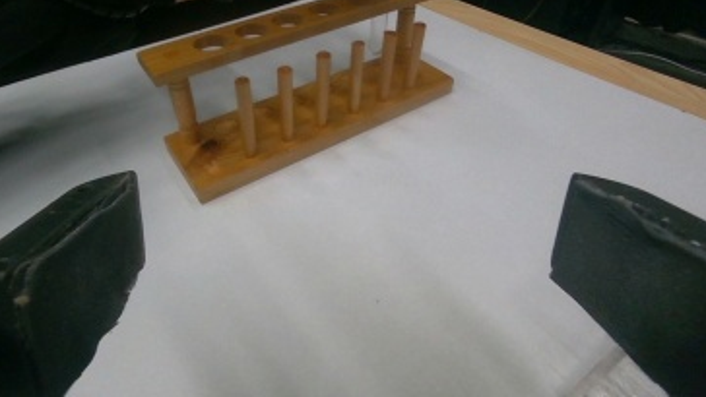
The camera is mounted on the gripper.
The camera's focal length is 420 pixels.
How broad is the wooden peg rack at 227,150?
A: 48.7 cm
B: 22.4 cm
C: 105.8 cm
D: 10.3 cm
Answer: D
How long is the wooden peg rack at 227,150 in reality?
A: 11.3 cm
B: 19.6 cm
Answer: B
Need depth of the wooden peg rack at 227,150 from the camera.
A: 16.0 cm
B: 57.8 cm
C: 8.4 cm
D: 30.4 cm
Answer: D
